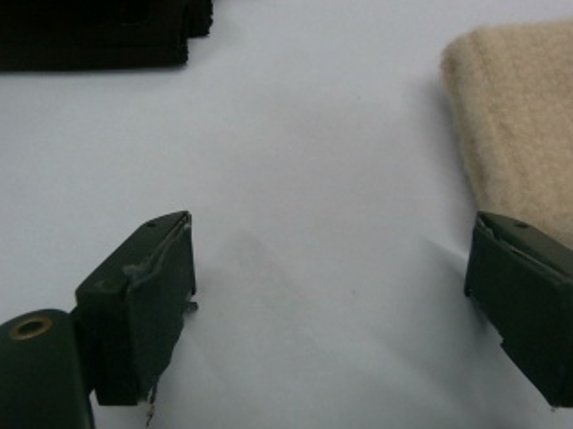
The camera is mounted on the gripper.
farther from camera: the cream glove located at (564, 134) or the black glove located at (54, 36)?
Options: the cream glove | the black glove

the black glove

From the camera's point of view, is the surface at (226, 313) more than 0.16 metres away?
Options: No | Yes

No

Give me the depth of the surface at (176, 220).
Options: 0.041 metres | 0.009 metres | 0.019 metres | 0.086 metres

0.086 metres

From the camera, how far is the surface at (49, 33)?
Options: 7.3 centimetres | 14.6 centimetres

14.6 centimetres

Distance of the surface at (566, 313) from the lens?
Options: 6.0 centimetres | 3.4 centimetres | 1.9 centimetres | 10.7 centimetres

6.0 centimetres

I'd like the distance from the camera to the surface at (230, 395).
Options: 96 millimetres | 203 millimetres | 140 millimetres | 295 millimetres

96 millimetres

